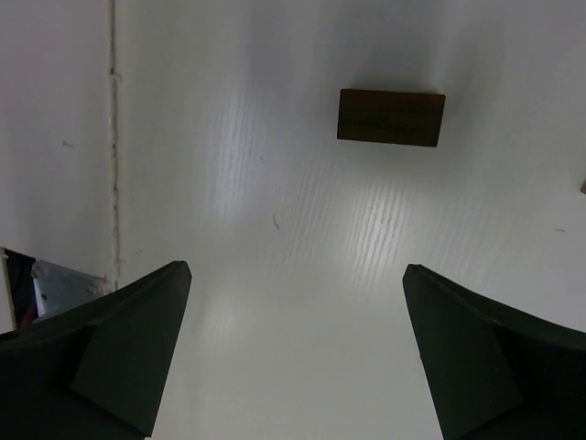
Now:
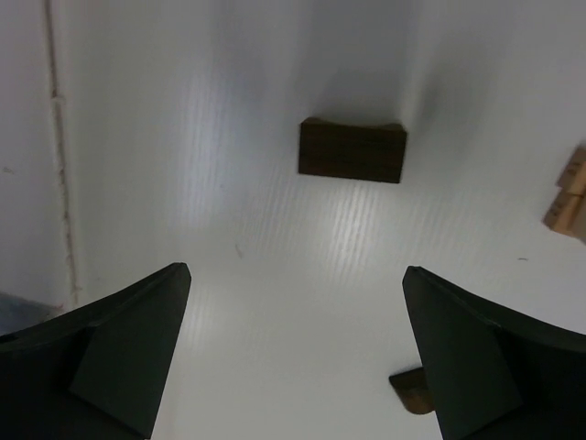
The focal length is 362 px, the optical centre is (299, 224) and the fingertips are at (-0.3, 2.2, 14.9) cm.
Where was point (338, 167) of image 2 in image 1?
[376, 130]
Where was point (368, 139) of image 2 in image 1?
[406, 102]
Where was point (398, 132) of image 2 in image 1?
[435, 96]
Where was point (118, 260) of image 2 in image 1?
[160, 233]
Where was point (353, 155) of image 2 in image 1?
[391, 118]
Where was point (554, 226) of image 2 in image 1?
out of view
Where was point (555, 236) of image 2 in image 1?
out of view
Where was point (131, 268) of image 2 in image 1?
[170, 240]
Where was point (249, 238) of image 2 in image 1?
[286, 209]
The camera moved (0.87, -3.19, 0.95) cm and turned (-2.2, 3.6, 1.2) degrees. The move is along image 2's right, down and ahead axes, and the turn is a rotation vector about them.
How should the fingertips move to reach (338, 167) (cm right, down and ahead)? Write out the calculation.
In image 1: (376, 130)
Lens distortion: small
Corrected for the turn = (376, 130) rotated by (2.2, -3.6, -1.2) degrees = (351, 115)
Parallax in y = 115 - 167 = -52 px
Pixels from centre = 115 - 224 = -109 px
Depth = (focal length * move down - pixels from centre * move ahead) / parallax = (362 * (-3.19) - (-109) * 0.95) / (-52) = (-1154.78 - (-103.55)) / (-52) = -1051.23 / (-52) = 20.2 cm
Right of the camera = (x - centre x) * depth / focal length = (338 - 299) * 20.2 / 362 = 2.2 cm
Down from the camera = (y - centre y) * depth / focal length = (167 - 224) * 20.2 / 362 = -3.2 cm
From the fingertips = (right, down, depth) - fingertips = (2.2, -3.2, 20.2) - (-0.3, 2.2, 14.9) = (2.5, -5.4, 5.3) cm
If I closed now, would that point be between the fingertips? no
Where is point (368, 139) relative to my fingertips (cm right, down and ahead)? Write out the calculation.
In image 1: (406, 102)
Lens distortion: small
Corrected for the turn = (406, 102) rotated by (2.2, -3.6, -1.2) degrees = (380, 86)
Parallax in y = 86 - 139 = -53 px
Pixels from centre = 86 - 224 = -138 px
Depth = (focal length * move down - pixels from centre * move ahead) / parallax = (362 * (-3.19) - (-138) * 0.95) / (-53) = (-1154.78 - (-131.1)) / (-53) = -1023.68 / (-53) = 19.3 cm
Right of the camera = (x - centre x) * depth / focal length = (368 - 299) * 19.3 / 362 = 3.7 cm
Down from the camera = (y - centre y) * depth / focal length = (139 - 224) * 19.3 / 362 = -4.5 cm
From the fingertips = (right, down, depth) - fingertips = (3.7, -4.5, 19.3) - (-0.3, 2.2, 14.9) = (4.0, -6.7, 4.4) cm
If I closed now, would that point be between the fingertips? no
